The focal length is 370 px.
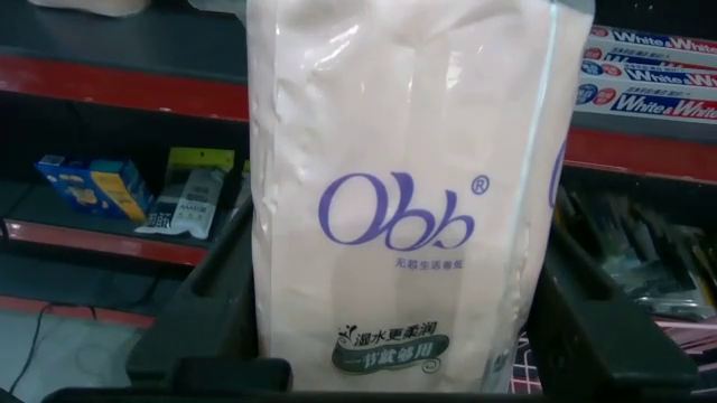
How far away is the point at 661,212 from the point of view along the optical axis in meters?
0.903

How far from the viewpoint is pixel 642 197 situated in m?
0.894

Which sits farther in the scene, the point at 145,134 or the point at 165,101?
the point at 145,134

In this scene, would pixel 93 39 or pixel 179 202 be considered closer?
pixel 93 39

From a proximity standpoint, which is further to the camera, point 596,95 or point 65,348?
point 65,348

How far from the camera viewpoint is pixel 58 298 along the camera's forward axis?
1.050 meters

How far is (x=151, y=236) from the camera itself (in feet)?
2.440

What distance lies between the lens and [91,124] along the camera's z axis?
3.094ft

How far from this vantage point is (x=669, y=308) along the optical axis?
2.376 ft

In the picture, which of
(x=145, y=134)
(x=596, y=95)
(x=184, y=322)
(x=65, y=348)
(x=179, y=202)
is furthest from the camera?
(x=65, y=348)

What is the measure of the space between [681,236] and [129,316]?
4.798ft

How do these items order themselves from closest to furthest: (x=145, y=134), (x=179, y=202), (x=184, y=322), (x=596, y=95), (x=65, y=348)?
(x=184, y=322)
(x=596, y=95)
(x=179, y=202)
(x=145, y=134)
(x=65, y=348)

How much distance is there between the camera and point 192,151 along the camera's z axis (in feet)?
2.816

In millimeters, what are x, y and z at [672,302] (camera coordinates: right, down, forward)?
(631, 204, 728)

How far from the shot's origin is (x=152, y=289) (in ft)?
3.482

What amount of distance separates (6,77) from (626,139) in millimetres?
718

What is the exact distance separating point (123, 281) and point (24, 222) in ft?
1.186

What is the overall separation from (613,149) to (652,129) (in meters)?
0.047

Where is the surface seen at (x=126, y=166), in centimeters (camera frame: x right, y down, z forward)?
(-44.4, -6.7, 69.2)

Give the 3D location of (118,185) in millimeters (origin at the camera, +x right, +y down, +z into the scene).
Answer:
(-460, -30, 694)

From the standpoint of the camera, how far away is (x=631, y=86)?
0.383 meters

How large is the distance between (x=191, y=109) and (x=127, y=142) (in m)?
0.611

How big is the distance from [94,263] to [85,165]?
571mm
